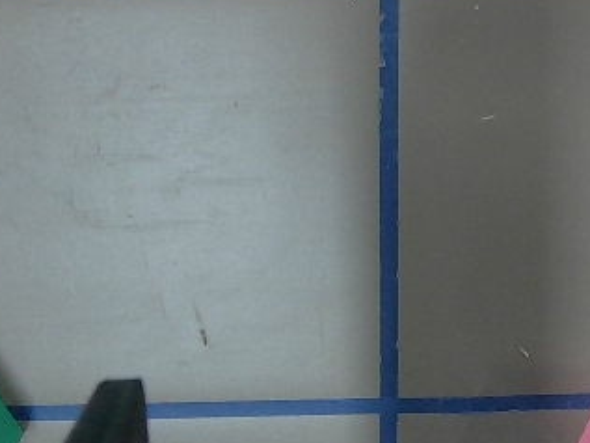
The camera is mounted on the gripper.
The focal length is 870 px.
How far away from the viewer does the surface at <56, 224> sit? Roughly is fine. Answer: Around 18 inches
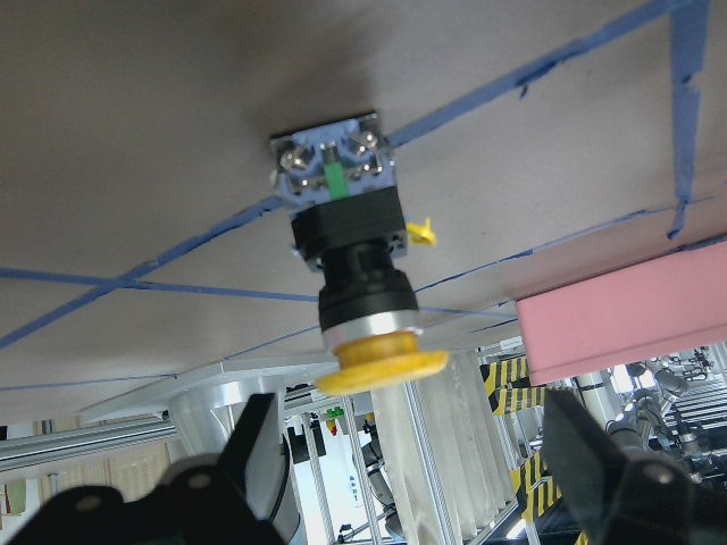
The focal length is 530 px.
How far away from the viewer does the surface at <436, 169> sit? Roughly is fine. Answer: Around 8 inches
